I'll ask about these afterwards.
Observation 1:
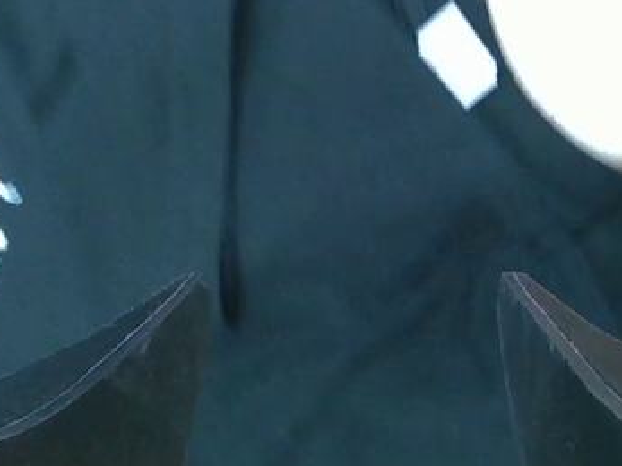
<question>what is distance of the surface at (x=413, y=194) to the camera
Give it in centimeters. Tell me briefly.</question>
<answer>23.8 cm or so.</answer>
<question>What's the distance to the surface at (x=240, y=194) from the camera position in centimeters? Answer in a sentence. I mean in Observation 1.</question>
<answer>The depth is 25.1 cm.</answer>
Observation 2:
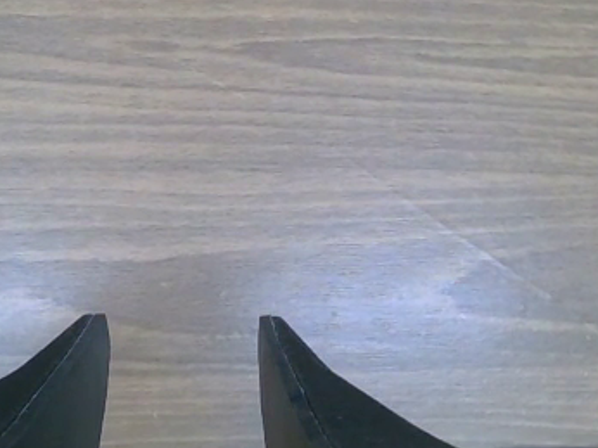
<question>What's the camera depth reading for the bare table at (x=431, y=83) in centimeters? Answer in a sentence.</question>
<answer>The depth is 29.0 cm.</answer>
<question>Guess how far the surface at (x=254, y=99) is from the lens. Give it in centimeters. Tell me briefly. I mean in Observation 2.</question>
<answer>Looks like 26.9 cm.</answer>
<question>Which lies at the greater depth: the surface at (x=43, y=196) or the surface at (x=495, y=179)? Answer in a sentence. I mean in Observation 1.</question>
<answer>The surface at (x=43, y=196) lies farther out.</answer>
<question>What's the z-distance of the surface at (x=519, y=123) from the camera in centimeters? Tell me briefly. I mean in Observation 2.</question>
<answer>Approximately 29.8 cm.</answer>
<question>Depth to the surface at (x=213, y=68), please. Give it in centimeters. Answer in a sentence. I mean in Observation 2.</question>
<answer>That's 26.6 cm.</answer>
